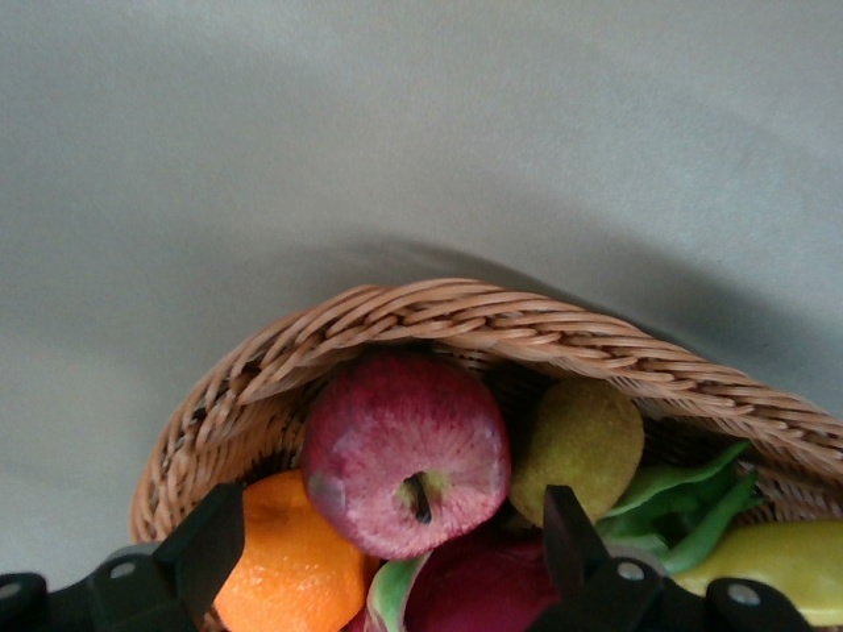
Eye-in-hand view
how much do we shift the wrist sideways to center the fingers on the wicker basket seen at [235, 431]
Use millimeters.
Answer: The sideways correction needed to align the end effector with the wicker basket seen at [235, 431] is 65 millimeters to the left.
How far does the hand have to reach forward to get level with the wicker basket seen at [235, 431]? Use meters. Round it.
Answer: The approach-axis offset between the TCP and the wicker basket seen at [235, 431] is 0.04 meters.
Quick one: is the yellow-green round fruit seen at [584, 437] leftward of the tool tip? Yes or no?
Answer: No.
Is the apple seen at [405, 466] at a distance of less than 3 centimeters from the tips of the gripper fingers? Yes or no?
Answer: Yes.
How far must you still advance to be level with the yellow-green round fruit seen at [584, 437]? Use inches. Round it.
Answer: The forward offset of the yellow-green round fruit seen at [584, 437] from the gripper's fingertips along the tool axis is 1 inch.
